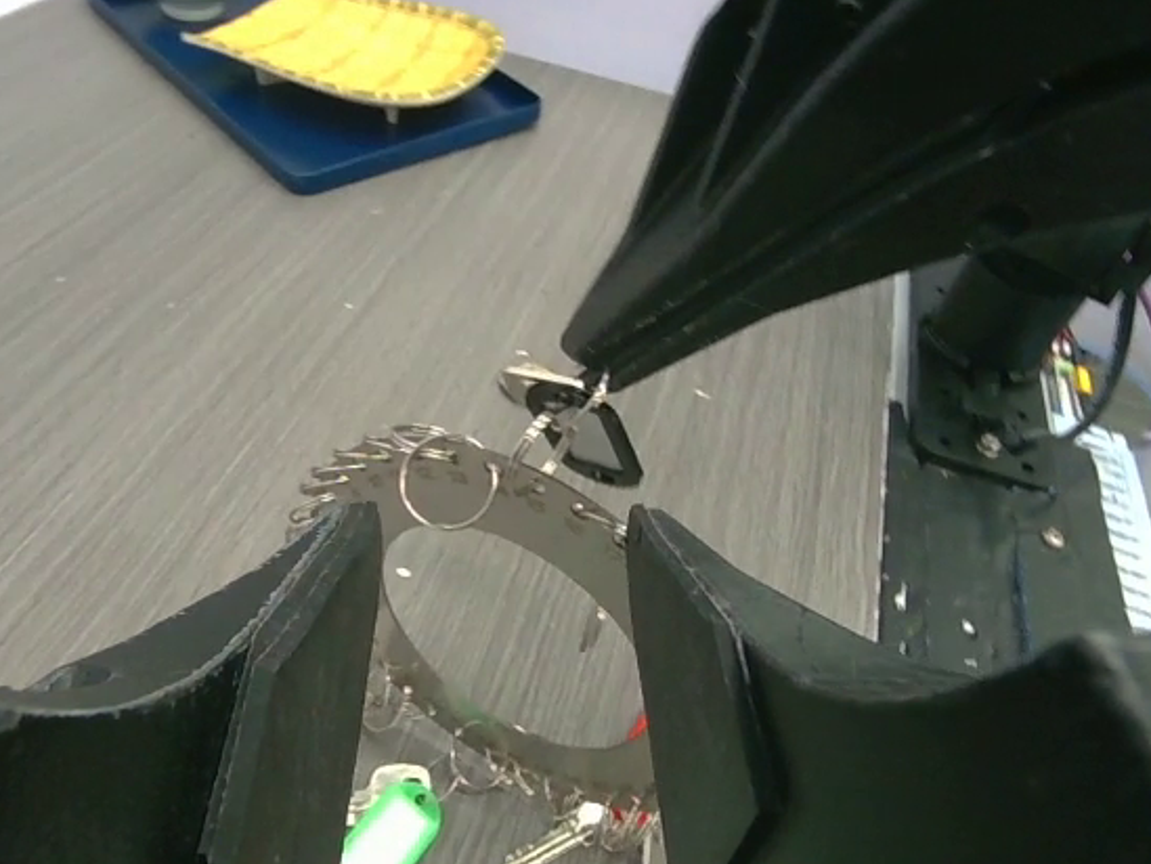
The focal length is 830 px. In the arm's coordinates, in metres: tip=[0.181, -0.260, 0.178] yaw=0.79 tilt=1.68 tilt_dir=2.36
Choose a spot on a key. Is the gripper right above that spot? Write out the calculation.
Key: pixel (577, 827)
Going straight down, the gripper lands at: (470, 843)
Error right in the picture ≈ 0.035 m
Error up in the picture ≈ 0.005 m
Picture right, in the arm's axes = (cos(yaw), sin(yaw)) = (cos(0.79), sin(0.79)) = (0.704, 0.710)
Picture up, in the arm's axes = (-sin(yaw), cos(yaw)) = (-0.710, 0.704)
Move = error right · picture right + error up · picture up = 0.035 · (0.704, 0.710) + 0.005 · (-0.710, 0.704) = (0.021, 0.028) m
Goal = tip + move = (0.181, -0.260) + (0.021, 0.028) = (0.202, -0.232) m
Length of the move = √(0.021² + 0.028²) = 0.035 m
Lined up (within 0.02 m)? 0.035 ≥ 0.02, so no
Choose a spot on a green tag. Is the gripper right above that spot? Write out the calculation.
Green tag: pixel (397, 831)
Going straight down, the gripper lands at: (470, 843)
Error right in the picture ≈ -0.023 m
Error up in the picture ≈ 0.001 m
Picture right, in the arm's axes = (cos(yaw), sin(yaw)) = (cos(0.79), sin(0.79)) = (0.704, 0.710)
Picture up, in the arm's axes = (-sin(yaw), cos(yaw)) = (-0.710, 0.704)
Move = error right · picture right + error up · picture up = -0.023 · (0.704, 0.710) + 0.001 · (-0.710, 0.704) = (-0.017, -0.016) m
Goal = tip + move = (0.181, -0.260) + (-0.017, -0.016) = (0.164, -0.276) m
Length of the move = √((-0.017)² + (-0.016)²) = 0.023 m
Lined up (within 0.02 m)? 0.023 ≥ 0.02, so no
